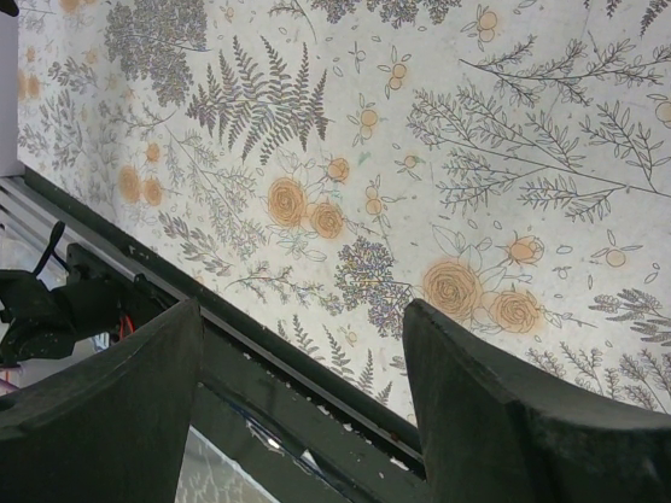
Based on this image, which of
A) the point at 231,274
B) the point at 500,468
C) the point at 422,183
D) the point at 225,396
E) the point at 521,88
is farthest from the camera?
the point at 225,396

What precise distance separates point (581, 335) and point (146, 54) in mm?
432

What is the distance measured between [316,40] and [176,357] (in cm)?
30.9

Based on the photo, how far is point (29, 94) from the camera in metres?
0.62

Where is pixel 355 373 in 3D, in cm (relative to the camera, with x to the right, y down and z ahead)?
(1.5, 9.4, 40.6)

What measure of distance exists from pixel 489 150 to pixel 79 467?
29.2 cm

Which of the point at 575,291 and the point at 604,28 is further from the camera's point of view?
the point at 575,291

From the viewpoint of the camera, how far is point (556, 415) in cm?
6.7

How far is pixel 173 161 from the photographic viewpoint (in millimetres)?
486

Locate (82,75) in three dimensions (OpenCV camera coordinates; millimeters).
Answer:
(-276, -192, 548)

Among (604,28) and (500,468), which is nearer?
(500,468)

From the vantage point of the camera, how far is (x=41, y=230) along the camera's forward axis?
66.7 centimetres

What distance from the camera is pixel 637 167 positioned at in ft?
0.90

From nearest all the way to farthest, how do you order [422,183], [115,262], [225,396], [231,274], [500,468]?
[500,468] < [422,183] < [231,274] < [225,396] < [115,262]

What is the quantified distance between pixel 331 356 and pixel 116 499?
34.1 cm

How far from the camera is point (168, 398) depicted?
0.356 feet

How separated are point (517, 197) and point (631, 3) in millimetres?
111

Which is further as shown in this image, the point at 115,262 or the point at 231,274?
the point at 115,262

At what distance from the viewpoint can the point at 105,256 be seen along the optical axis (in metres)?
0.58

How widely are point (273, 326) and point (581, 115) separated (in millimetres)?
282

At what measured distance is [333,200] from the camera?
0.39m

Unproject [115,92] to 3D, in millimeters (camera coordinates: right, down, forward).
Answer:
(-226, -164, 519)

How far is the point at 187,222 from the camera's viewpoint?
0.49m
